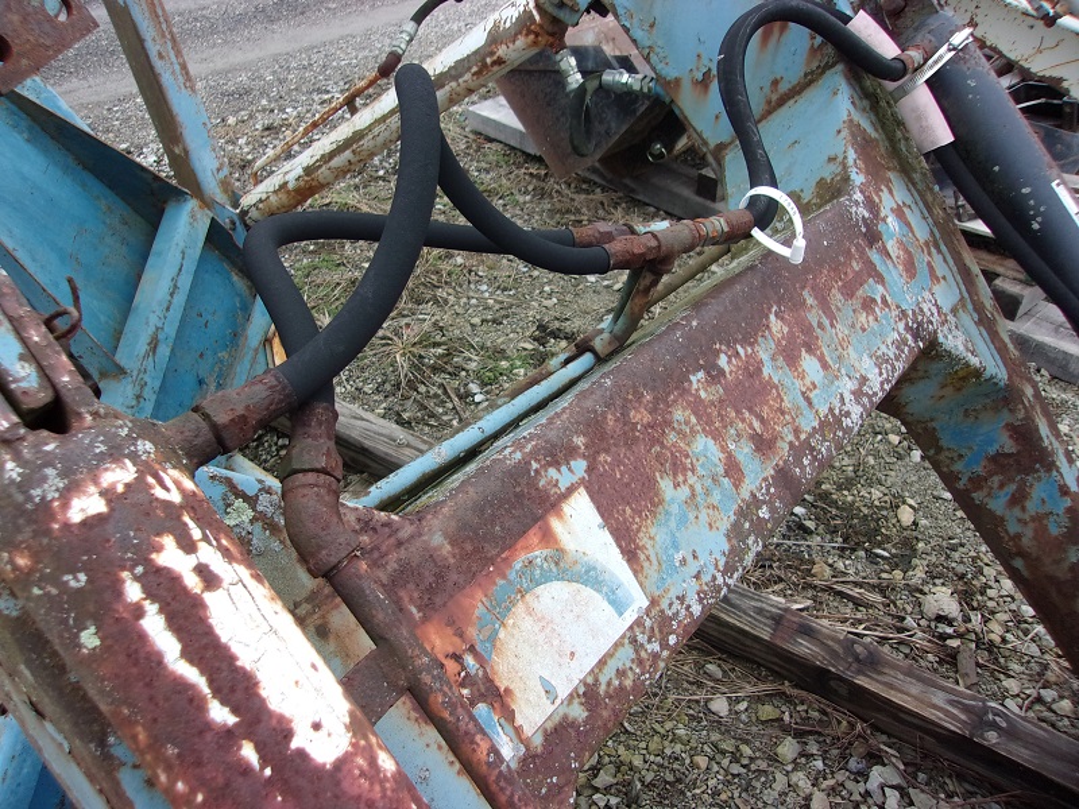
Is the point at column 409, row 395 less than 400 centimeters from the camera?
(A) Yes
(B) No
(A)
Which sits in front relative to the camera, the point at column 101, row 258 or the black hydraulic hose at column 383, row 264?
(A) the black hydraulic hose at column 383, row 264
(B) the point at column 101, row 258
(A)
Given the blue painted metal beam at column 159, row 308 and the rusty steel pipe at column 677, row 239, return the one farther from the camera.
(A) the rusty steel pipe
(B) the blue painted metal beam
(B)
